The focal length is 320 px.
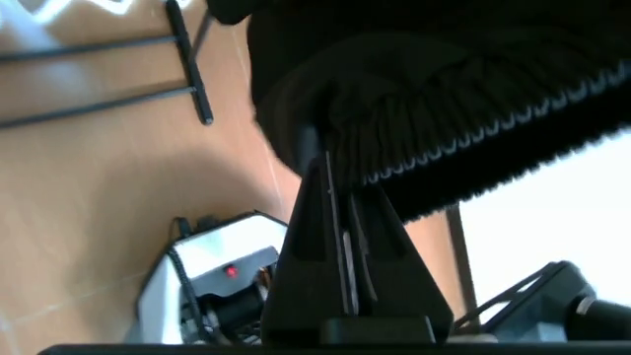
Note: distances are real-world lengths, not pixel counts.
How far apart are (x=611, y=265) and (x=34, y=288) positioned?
1.789 m

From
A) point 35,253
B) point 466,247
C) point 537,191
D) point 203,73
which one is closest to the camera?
point 35,253

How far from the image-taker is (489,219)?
4.682 feet

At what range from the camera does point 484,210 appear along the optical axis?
1.434m

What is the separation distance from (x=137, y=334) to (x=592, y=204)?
4.722 feet

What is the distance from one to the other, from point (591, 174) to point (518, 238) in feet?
1.279

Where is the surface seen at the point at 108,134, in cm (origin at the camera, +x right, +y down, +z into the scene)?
(-59.5, -12.9, 94.0)

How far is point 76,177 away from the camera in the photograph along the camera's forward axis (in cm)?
90.5

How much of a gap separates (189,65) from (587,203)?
140.5 cm

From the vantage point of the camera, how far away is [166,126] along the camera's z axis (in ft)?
3.313

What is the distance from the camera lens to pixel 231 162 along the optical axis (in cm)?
110.5

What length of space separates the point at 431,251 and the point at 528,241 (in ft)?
1.348

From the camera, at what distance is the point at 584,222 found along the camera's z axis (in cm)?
112.0

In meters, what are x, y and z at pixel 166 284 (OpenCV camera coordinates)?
(-0.350, 0.254, 0.771)

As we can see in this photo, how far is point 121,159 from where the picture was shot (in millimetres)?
955

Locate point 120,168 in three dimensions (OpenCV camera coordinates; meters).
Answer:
(-0.568, -0.031, 0.954)

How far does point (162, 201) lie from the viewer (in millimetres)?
1007

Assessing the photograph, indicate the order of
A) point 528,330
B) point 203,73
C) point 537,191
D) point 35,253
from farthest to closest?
point 537,191, point 203,73, point 35,253, point 528,330

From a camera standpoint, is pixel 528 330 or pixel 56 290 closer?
pixel 528 330

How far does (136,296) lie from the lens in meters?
0.973

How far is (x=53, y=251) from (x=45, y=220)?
0.294 ft

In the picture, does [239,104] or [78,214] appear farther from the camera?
[239,104]

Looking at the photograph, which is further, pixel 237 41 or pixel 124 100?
pixel 237 41
